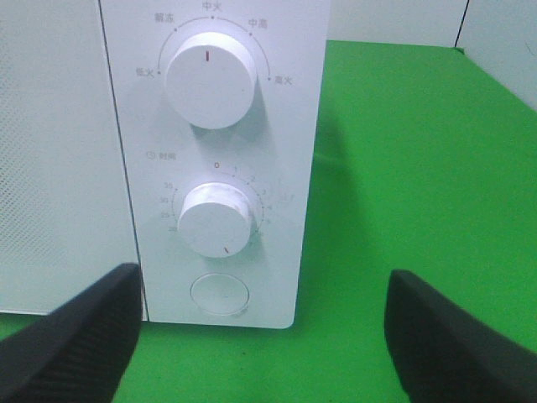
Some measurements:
With respect to the fingers, the white round timer knob is located on the left.
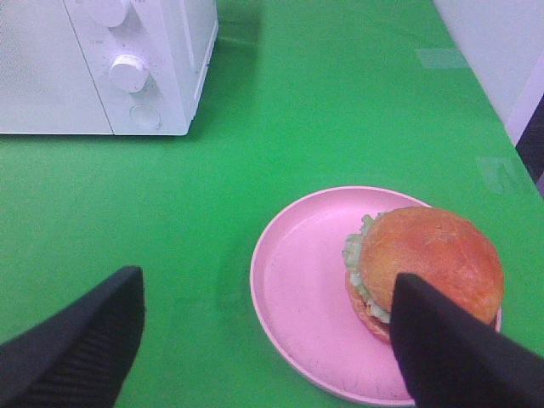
With respect to the fingers, the pink plate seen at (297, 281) is located on the right.
